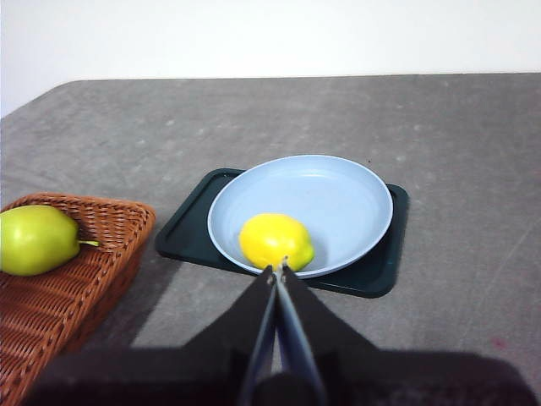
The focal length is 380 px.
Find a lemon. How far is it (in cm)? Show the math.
Location: (271, 237)
Edge pixels: (238, 238), (311, 244)
Size in the image = √((311 − 238)² + (244 − 238)²) = 73 px
Actual size ≈ 6.9 cm
Depth = focal length × actual size / size in the image = 380 × 6.9 / 73 = 35.9 cm
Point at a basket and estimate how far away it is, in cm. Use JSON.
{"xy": [51, 310], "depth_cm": 37.6}
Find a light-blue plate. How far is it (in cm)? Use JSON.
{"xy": [331, 194], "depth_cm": 45.0}
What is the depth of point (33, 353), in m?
0.280
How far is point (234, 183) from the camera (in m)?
0.463
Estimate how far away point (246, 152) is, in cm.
57.6
